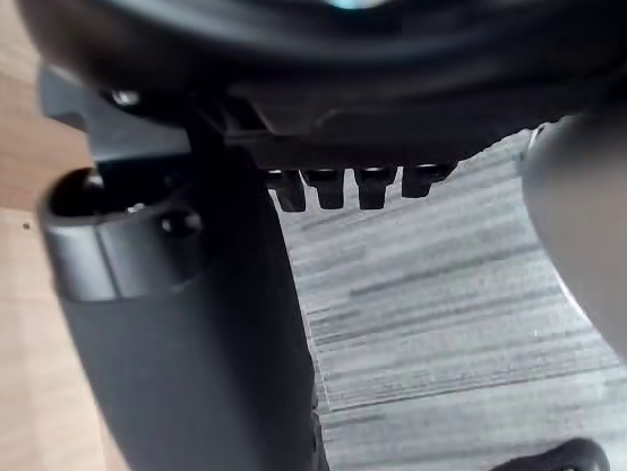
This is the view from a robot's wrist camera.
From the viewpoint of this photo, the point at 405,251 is 56.2 cm away.
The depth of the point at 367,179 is 10.5 cm.
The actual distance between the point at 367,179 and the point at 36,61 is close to 44.8 cm.
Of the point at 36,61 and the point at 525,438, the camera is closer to the point at 36,61.
